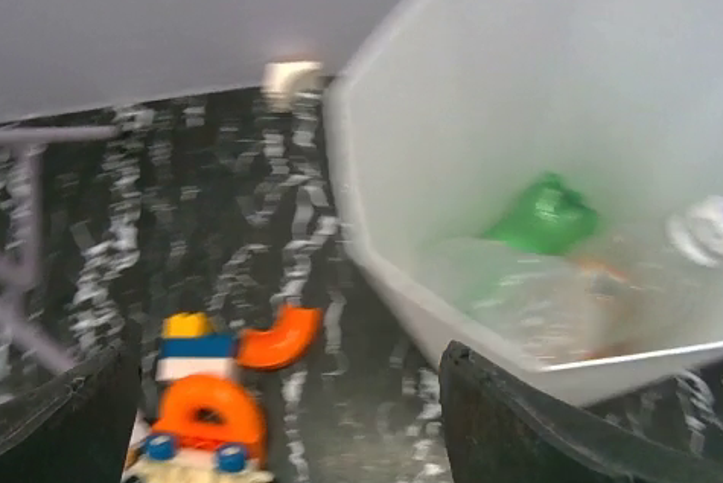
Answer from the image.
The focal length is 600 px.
An arm moving in from the image's right side grabs the first object it reaches horizontally. Which is it, the white cap at (703, 233) or the green bottle at (544, 215)?
Answer:
the white cap
Excluding the object nearer the right edge of the view, which one remains, the green bottle at (544, 215) or the white cap at (703, 233)?
Answer:
the green bottle
